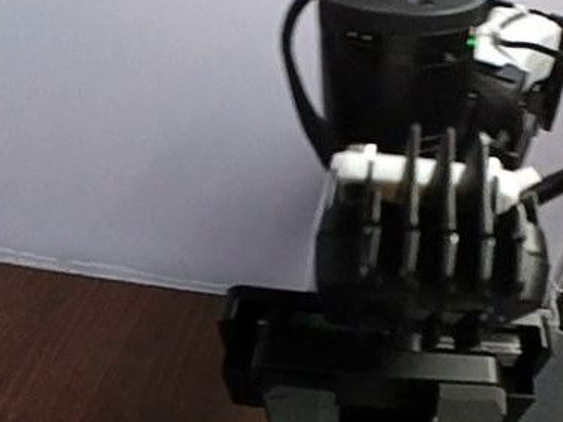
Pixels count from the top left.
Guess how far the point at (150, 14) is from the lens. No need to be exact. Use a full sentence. The distance from the camera to the point at (150, 14) is 602 millimetres.
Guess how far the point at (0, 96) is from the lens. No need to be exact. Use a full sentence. The distance from the camera to the point at (0, 96) is 677 millimetres.
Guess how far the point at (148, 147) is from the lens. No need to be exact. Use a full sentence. The distance from the camera to the point at (148, 147) is 679 millimetres.
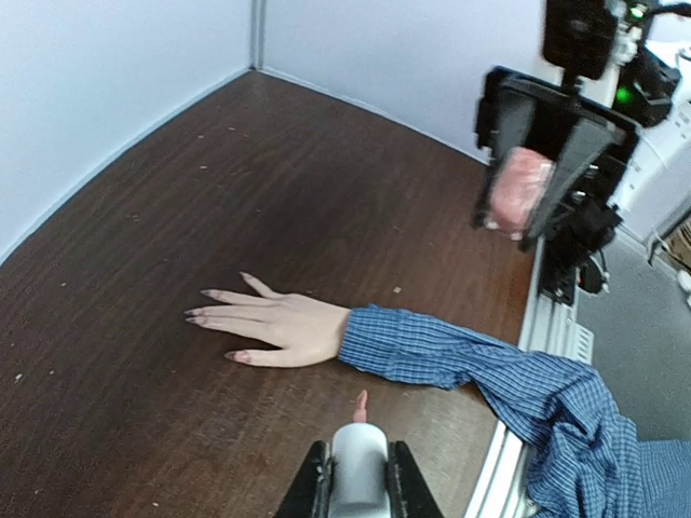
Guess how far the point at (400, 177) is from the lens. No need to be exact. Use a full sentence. The distance from the camera to the point at (400, 177) is 595 millimetres.
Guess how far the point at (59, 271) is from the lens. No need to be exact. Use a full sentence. The distance from the camera to the point at (59, 271) is 389 millimetres.
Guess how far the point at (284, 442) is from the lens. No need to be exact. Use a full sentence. The distance from the camera to the point at (284, 442) is 340 millimetres.
